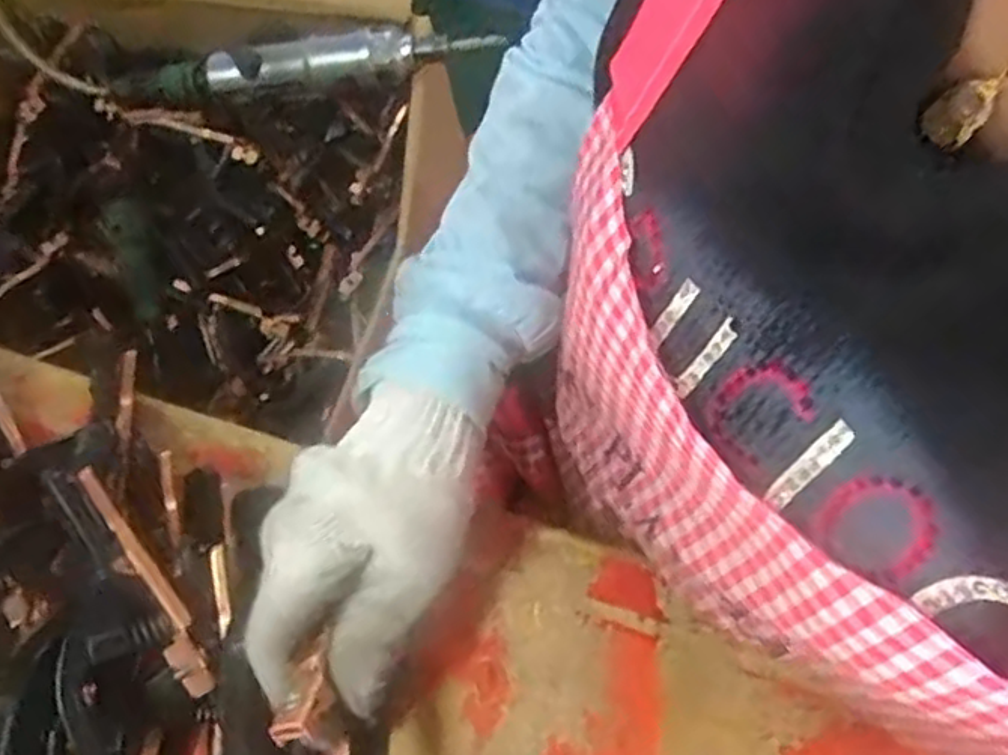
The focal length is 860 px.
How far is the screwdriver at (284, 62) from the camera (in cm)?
63.8
